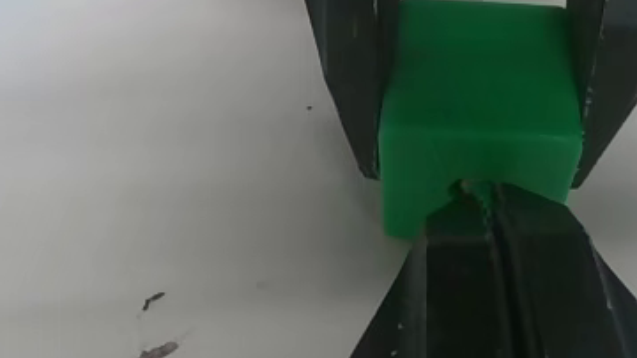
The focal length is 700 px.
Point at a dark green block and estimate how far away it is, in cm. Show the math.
Pixel: (480, 105)
Opposite edges: (381, 117), (579, 117)
Apparent span = 579 - 381 = 198 px
True span ≈ 2.7 cm
Depth = focal length × true span / apparent span = 700 × 2.7 / 198 = 9.5 cm
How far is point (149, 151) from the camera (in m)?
0.131
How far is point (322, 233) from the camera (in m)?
0.118
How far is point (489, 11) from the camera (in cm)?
10.8
